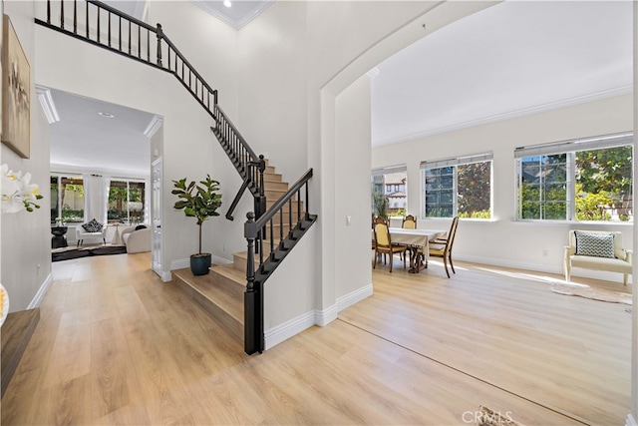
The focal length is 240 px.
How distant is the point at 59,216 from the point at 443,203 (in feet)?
43.1

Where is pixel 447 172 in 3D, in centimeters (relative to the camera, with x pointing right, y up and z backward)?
(316, 101, -594)

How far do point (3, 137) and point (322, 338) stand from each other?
9.77ft

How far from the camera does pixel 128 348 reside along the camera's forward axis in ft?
7.00

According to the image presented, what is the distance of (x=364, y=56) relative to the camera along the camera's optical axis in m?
2.19

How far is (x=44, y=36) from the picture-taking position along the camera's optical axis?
3.11m

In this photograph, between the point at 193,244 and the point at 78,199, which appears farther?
the point at 78,199

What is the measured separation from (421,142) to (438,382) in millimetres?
5690

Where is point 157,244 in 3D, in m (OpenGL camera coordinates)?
(-2.99, -0.59, -4.44)

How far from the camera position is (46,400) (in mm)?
1560

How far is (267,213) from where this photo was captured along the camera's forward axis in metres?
2.14

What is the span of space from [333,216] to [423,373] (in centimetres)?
158

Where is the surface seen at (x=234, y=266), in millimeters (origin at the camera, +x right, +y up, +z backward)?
(-1241, -793, -3547)

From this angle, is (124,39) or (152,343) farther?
(124,39)

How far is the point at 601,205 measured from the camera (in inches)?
162

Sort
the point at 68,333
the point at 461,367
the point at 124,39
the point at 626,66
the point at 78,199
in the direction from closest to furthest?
the point at 461,367 < the point at 68,333 < the point at 626,66 < the point at 124,39 < the point at 78,199

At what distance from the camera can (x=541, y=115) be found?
14.9ft

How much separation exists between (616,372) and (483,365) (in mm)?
930

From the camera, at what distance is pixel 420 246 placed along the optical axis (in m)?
4.52

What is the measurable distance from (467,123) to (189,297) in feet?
20.6

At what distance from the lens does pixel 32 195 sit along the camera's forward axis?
35.6 inches

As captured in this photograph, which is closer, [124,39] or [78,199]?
[124,39]

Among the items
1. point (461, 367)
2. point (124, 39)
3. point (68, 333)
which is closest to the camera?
point (461, 367)
